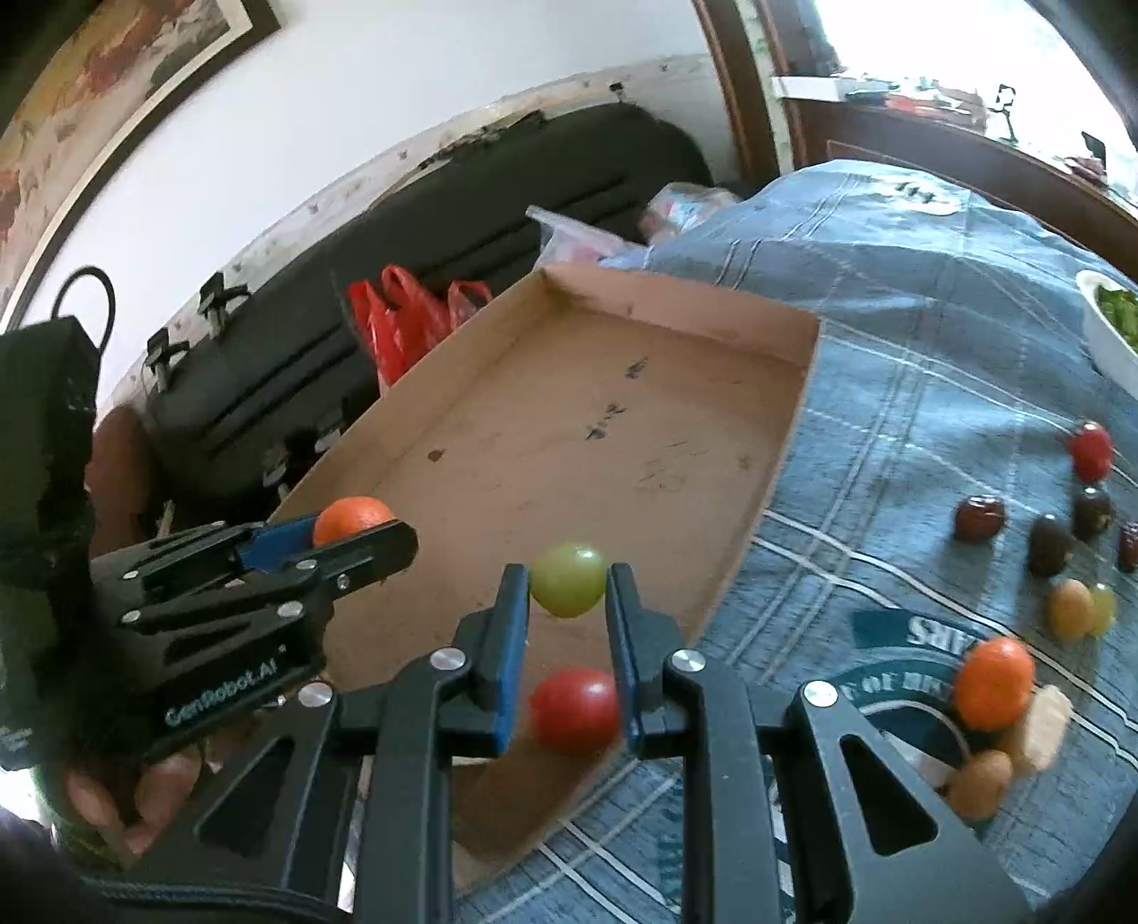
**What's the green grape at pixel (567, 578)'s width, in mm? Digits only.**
22

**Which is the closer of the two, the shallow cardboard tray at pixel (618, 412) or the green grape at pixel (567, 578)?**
green grape

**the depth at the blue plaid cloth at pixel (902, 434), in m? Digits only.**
0.174

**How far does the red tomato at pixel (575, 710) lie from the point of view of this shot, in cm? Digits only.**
12.4

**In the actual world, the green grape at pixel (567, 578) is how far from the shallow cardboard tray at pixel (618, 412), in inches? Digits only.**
5.4

